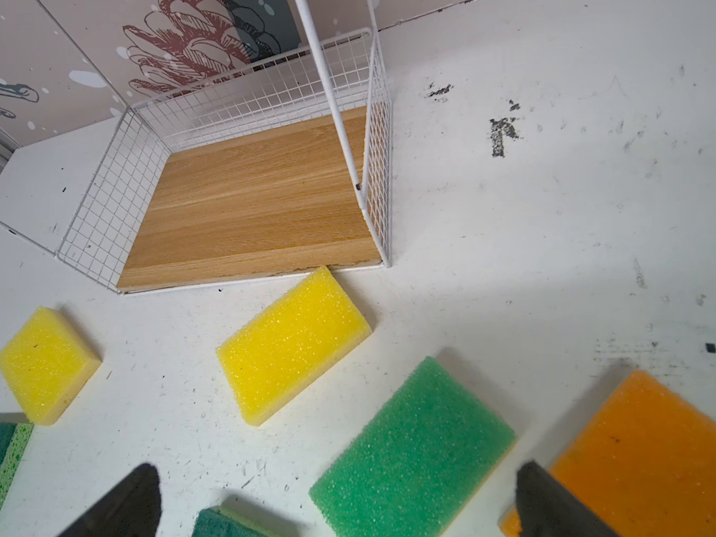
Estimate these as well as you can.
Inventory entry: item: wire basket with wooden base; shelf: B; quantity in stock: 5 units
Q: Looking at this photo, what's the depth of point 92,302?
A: 39.5 cm
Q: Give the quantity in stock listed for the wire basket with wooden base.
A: The quantity in stock is 5 units.
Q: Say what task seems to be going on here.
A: A gripper seems to be picking up or sorting sponges, possibly to put them in the wire basket.
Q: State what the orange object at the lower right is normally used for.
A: It looks like a sponge, which is normally used for washing and wiping surfaces or dishes.
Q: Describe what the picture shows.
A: Several yellow, green and orange sponges lie on a scuffed white surface in front of a white wire basket with a wooden base, with a patterned backdrop behind it.
